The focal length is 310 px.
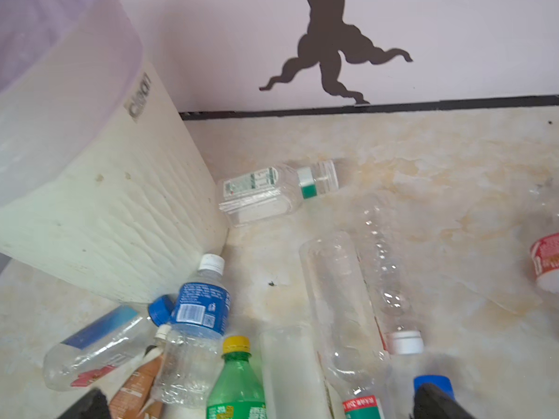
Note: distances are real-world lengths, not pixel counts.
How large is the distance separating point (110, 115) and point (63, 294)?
0.383 m

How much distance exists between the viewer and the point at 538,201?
0.370 metres

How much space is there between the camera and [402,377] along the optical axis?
31.0 cm

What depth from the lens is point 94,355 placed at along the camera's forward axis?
357 millimetres

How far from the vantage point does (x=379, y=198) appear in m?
0.426

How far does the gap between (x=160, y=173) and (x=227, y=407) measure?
0.217 m

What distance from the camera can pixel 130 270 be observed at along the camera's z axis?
33.3 centimetres

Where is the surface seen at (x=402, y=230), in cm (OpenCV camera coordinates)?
(14.9, 2.5, 39.3)

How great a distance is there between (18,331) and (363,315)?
0.534 metres

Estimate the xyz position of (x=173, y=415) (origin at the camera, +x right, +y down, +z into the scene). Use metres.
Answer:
(-0.122, 0.222, 0.344)

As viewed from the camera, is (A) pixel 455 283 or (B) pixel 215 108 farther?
(B) pixel 215 108

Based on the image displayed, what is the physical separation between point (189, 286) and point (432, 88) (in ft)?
1.486

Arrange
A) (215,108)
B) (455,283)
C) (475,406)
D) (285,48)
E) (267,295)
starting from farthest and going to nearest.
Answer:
(215,108), (285,48), (267,295), (455,283), (475,406)

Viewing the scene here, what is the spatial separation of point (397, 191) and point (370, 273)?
13.0 centimetres

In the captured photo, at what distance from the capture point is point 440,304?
13.31 inches

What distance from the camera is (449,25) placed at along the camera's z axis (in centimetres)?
44.8

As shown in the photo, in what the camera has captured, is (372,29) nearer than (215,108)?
Yes

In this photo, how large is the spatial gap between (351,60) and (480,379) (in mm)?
433

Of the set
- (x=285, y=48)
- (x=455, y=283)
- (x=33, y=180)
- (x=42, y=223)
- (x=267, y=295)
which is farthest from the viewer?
(x=285, y=48)

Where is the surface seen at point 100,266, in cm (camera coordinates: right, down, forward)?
(-18.5, 5.5, 31.0)

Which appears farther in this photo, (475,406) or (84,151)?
(475,406)

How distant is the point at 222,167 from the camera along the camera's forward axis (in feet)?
1.787

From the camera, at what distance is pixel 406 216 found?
1.322 feet
